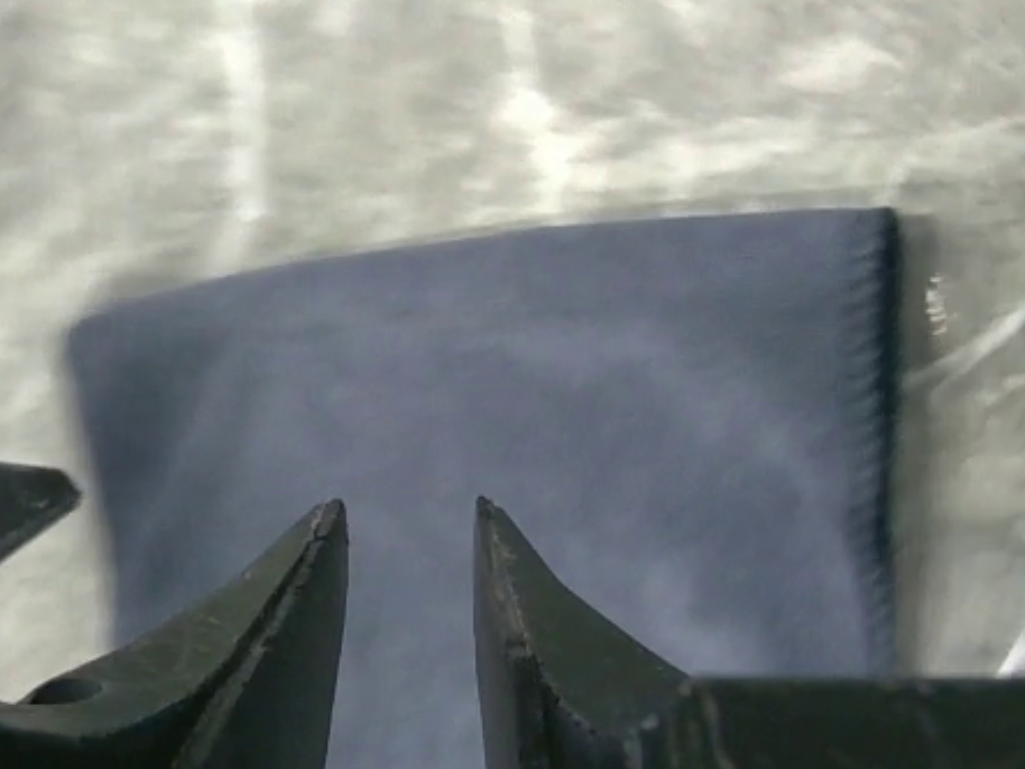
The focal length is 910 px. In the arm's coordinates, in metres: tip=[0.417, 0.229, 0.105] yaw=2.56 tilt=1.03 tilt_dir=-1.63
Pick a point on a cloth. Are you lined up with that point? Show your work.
Cloth: at (668, 391)
Where the gripper would land if it went straight down: (660, 481)
Gap right in the image ≈ 0.002 m
Gap up in the image ≈ 0.021 m
Image right, in the arm's axes = (cos(yaw), sin(yaw)) = (cos(2.56), sin(2.56)) = (-0.836, 0.549)
Image up, in the arm's axes = (-sin(yaw), cos(yaw)) = (-0.549, -0.836)
Move = gap right × image right + gap up × image up = 0.002 × (-0.836, 0.549) + 0.021 × (-0.549, -0.836) = (-0.013, -0.016) m
Goal = tip + move = (0.417, 0.229) + (-0.013, -0.016) = (0.404, 0.213) m
Distance to move = √((-0.013)² + (-0.016)²) = 0.021 m
Lined up (within 0.02 m)? 0.021 ≥ 0.02, so no
